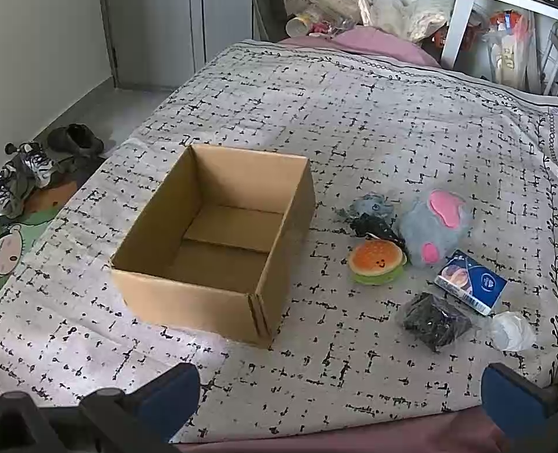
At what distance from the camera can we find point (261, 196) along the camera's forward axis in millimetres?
538

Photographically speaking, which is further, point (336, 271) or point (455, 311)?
point (336, 271)

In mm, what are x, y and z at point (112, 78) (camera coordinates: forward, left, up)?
(1836, 788, 690)

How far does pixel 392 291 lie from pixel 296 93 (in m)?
0.47

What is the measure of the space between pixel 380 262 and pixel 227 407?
0.710 ft

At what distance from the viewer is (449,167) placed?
609 millimetres

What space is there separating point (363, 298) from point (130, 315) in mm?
263

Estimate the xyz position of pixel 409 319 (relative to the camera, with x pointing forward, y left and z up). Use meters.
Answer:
(0.404, -0.127, -0.091)

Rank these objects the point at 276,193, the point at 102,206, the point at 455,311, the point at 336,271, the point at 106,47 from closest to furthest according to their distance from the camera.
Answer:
the point at 455,311
the point at 336,271
the point at 276,193
the point at 102,206
the point at 106,47

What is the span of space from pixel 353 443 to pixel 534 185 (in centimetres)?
49.1

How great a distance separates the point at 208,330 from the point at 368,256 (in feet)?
0.61

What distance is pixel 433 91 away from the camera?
788 millimetres

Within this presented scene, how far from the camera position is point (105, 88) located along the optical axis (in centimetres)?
180.6

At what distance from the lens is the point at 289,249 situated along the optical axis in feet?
1.45

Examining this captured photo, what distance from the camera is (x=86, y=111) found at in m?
1.72

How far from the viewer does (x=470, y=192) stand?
570 millimetres

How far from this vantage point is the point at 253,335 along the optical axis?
398 millimetres

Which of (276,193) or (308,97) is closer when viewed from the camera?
(276,193)

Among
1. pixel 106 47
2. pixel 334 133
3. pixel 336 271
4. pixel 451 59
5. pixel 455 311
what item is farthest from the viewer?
pixel 106 47

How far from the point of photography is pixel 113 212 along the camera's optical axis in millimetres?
575

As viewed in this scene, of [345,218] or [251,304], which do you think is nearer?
[251,304]

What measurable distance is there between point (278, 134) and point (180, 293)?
0.39m

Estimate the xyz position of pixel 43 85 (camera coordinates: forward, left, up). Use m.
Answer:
(1.464, 0.939, 0.564)
